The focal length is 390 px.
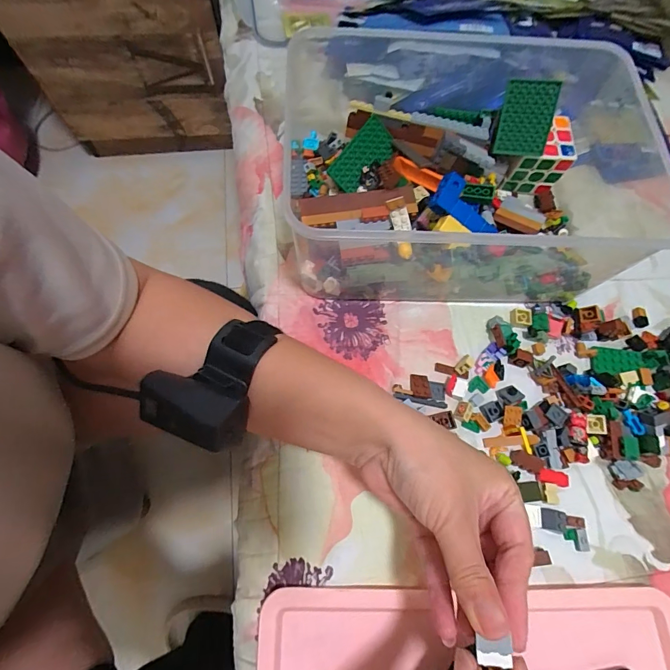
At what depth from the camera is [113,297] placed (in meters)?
0.258

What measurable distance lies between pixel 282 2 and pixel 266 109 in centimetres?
24.0

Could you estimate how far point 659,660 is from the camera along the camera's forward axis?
0.278 metres

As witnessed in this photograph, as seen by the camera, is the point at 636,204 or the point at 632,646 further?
the point at 636,204

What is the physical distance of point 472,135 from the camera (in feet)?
1.297

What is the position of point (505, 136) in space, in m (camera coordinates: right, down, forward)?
(0.169, -0.198, 0.385)

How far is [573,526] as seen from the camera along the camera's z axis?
0.313 m

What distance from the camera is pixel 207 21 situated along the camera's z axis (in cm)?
76.0

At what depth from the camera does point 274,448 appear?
0.330m

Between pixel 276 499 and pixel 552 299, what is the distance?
326 mm

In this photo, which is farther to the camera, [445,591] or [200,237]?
[200,237]

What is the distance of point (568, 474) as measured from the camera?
1.080 feet

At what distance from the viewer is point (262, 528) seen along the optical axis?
1.049 ft

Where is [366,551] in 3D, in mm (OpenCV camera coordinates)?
(25, 170, 302)

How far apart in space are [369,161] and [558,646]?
0.445m

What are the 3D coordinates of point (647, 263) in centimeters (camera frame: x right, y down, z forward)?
(34.2, -7.8, 42.2)

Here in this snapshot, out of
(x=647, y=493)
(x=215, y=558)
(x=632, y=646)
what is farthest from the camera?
(x=215, y=558)

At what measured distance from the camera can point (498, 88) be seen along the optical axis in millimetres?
443

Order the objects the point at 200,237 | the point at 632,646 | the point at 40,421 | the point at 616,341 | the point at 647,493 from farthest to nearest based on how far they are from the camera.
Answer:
the point at 200,237, the point at 616,341, the point at 647,493, the point at 632,646, the point at 40,421

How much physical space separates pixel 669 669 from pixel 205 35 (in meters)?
1.095

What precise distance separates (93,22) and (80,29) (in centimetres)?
3.0

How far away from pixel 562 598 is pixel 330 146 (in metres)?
0.465

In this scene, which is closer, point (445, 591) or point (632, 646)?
point (445, 591)
